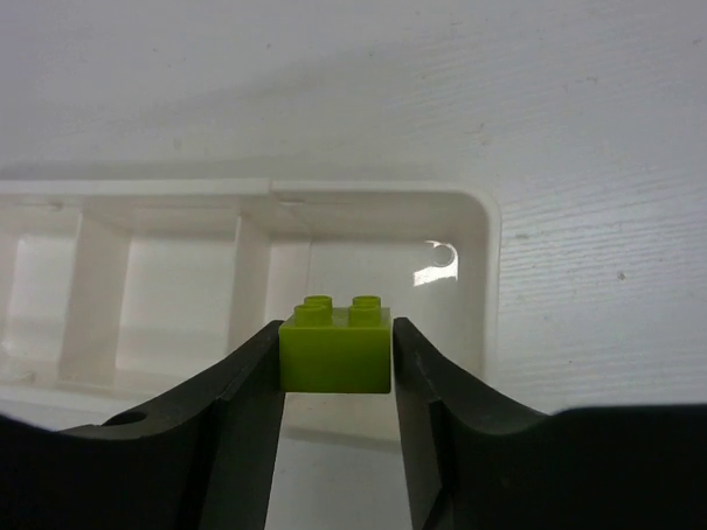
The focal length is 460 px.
How far away does pixel (95,194) sit from the point where this was shot? No need to be exact. Answer in a sentence.
Answer: From where the picture was taken, pixel (95,194) is about 202 mm away.
Depth estimate for pixel (147,279), please. No need to be exact. Answer in a sentence.
Answer: Seen from the camera, pixel (147,279) lies at a depth of 256 mm.
Report the depth value at pixel (666,126). No need to be exact. Answer in a sentence.
Answer: From the viewpoint of this photo, pixel (666,126) is 213 mm away.
How far away from the viewer does pixel (362,139) sit? No need to be exact. Answer in a sentence.
Answer: Pixel (362,139) lies at roughly 244 mm from the camera.
What is the depth value of pixel (500,353)? No need to be exact. Answer in a sentence.
Answer: The z-distance from the camera to pixel (500,353) is 214 mm.
From this vantage point, how far off is pixel (145,76)? No need to be exact. Answer in a sentence.
Answer: The range from the camera to pixel (145,76) is 281 mm.
Given 600 mm, is pixel (300,16) nearer the camera than that? Reply YES or NO.
Answer: YES
Estimate the true distance between pixel (362,139) and pixel (500,353). No need to be exact. Answer in a sentence.
Answer: The actual distance between pixel (362,139) and pixel (500,353) is close to 129 mm.
